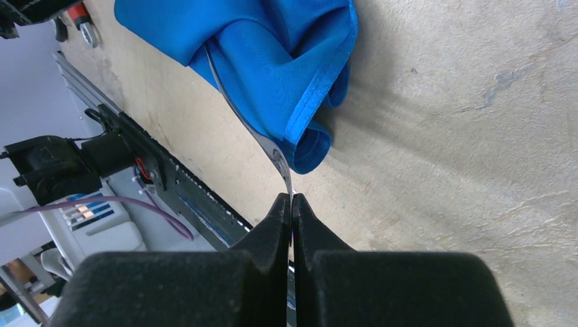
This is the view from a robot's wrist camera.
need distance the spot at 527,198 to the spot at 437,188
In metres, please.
Roughly 0.039 m in a straight line.
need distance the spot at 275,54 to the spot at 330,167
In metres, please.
Roughly 0.085 m in a straight line.
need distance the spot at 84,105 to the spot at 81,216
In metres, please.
Roughly 0.295 m in a straight line.
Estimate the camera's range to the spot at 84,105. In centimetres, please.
60.9 cm.
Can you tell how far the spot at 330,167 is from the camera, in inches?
The depth is 8.1 in.
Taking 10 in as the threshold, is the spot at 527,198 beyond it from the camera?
Nope
